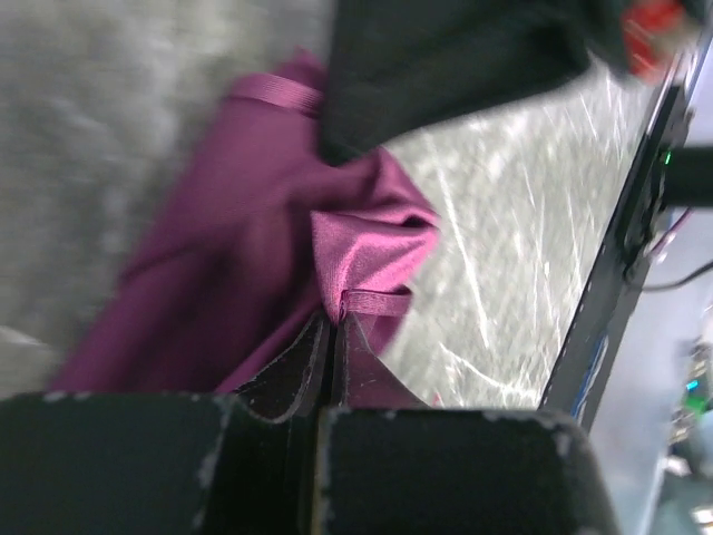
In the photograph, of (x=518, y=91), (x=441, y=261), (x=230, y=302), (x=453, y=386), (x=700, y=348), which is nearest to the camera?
(x=518, y=91)

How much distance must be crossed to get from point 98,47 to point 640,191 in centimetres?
42.9

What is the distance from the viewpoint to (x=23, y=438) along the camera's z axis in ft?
0.10

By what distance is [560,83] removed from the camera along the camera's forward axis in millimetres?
106

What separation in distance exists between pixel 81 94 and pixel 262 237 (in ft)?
0.20

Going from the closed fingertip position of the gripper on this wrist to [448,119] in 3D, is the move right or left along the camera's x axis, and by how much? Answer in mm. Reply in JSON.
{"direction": "right", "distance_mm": 33}

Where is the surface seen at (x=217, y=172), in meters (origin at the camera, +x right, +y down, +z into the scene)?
(-0.041, -0.029, 0.131)

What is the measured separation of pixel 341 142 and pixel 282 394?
0.256 ft

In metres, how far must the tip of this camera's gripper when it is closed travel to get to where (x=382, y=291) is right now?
0.02

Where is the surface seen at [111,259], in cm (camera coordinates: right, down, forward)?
(-6.7, -0.3, 12.0)

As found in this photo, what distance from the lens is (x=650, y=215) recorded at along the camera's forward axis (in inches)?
15.94

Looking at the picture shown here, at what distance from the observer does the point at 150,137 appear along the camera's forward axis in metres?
0.12

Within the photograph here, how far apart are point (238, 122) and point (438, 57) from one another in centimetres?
6.2

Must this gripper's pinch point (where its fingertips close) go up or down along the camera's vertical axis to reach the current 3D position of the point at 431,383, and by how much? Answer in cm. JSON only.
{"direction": "down", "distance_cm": 4.3}

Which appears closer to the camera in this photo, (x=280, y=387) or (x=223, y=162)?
(x=280, y=387)

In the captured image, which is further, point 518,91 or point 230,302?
point 230,302

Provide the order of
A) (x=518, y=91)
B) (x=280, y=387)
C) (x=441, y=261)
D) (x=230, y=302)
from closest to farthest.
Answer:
(x=280, y=387) < (x=518, y=91) < (x=230, y=302) < (x=441, y=261)

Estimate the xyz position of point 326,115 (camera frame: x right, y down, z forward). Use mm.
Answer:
(-8, -43, 121)

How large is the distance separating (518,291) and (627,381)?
30.2cm

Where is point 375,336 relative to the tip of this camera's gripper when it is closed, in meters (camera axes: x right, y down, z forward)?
(0.014, 0.007, 0.017)

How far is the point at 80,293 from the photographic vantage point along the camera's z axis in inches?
4.57

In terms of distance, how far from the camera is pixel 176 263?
0.13 metres

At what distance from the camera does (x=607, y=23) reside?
87mm

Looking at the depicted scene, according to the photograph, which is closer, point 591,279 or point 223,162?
point 223,162

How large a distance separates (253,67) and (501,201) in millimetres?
164

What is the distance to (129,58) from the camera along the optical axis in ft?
0.38

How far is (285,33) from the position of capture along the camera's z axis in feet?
0.48
